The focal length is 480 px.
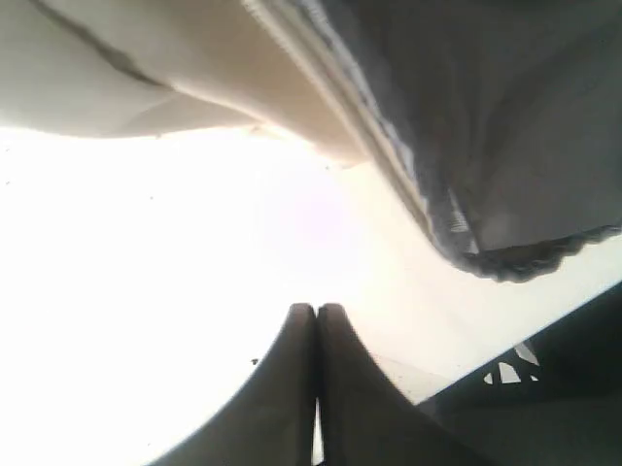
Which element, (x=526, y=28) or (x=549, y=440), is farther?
(x=549, y=440)

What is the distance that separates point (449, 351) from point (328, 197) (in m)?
0.126

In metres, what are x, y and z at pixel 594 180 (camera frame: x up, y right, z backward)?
(0.012, 0.112, -0.191)

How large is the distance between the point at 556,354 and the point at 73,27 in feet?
1.301

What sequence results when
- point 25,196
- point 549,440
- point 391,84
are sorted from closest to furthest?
point 391,84, point 25,196, point 549,440

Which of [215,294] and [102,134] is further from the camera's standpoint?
[215,294]

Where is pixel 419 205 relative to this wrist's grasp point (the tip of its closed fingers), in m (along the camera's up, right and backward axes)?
(0.034, 0.033, -0.032)

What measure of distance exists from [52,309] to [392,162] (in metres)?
0.248

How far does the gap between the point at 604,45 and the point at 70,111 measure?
174 millimetres

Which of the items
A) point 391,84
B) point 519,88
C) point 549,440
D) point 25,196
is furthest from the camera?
point 549,440

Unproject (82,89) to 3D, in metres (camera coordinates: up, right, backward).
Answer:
(0.031, -0.059, -0.124)

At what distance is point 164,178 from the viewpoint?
26.7 cm

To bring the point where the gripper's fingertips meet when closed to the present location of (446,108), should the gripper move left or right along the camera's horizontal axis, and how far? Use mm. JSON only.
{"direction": "right", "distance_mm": 39}

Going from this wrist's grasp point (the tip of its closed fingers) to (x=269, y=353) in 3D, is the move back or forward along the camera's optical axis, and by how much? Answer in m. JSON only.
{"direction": "back", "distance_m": 0.028}

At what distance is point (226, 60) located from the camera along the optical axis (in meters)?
0.131

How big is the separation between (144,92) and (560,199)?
0.516 feet

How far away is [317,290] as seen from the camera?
11.30 inches

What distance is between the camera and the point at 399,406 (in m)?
0.074

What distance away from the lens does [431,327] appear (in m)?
0.293

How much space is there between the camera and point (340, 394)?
0.077 metres

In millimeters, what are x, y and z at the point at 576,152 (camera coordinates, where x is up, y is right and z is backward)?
(22, 100, -181)

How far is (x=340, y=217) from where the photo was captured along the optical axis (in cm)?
27.2

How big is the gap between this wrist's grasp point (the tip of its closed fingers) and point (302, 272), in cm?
16.4

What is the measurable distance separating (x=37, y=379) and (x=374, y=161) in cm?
28.4

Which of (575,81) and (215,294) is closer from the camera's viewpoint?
(575,81)

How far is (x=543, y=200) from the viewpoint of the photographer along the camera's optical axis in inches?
7.33

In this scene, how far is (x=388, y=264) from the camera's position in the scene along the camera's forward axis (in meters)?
0.281
